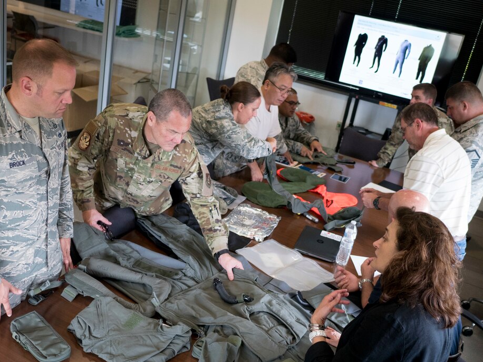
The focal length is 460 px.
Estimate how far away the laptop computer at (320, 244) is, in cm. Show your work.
Edges: (298, 238), (338, 251)
Real span ≈ 22.9 cm
Span in the image = √((338 − 298)² + (251 − 238)²) = 42 px
Distance = focal length × real span / span in the image = 460 × 22.9 / 42 = 250.8 cm
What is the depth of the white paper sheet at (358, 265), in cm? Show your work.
Edges: (350, 256), (380, 274)
Real span ≈ 18.3 cm
Span in the image = √((380 − 350)² + (274 − 256)²) = 35 px
Distance = focal length × real span / span in the image = 460 × 18.3 / 35 = 240.5 cm
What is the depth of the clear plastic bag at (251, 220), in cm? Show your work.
Edges: (227, 214), (271, 233)
Real span ≈ 27.3 cm
Span in the image = √((271 − 227)² + (233 − 214)²) = 48 px
Distance = focal length × real span / span in the image = 460 × 27.3 / 48 = 261.6 cm
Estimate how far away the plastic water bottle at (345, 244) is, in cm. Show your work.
Edges: (354, 220), (339, 267)
Real span ≈ 25.9 cm
Span in the image = √((354 − 339)² + (267 − 220)²) = 49 px
Distance = focal length × real span / span in the image = 460 × 25.9 / 49 = 243.1 cm
